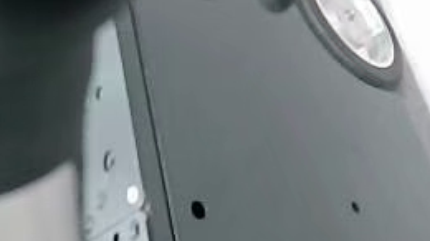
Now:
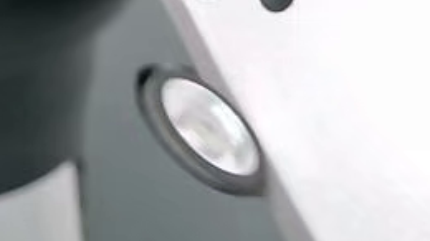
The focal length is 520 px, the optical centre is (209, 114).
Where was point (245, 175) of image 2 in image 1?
[383, 68]
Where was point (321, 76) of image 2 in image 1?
out of view
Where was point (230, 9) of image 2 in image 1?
out of view
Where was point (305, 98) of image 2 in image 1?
out of view
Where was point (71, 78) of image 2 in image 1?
on the gripper
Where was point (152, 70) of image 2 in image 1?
out of view
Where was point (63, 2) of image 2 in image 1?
on the gripper
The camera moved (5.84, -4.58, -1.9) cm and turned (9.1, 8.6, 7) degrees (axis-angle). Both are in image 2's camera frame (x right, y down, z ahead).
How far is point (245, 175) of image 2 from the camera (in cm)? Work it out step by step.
In image 1: (383, 68)
Lens distortion: small
With the camera's turn undone = (383, 68) rotated by (-9.1, -8.6, -7) degrees = (298, 136)
Parallax in x = 298 - 245 = 53 px
Pixels from centre = 298 - 209 = 89 px
Depth = (focal length × move right - pixels from centre × move ahead) / parallax = (520 × 5.84 - 89 × (-1.9)) / 53 = (3036.8 - (-169.1)) / 53 = 3205.9 / 53 = 60.5 cm
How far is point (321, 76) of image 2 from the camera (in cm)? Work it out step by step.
In image 1: out of view, so can't triangulate
Estimated depth ≈ 64.4 cm
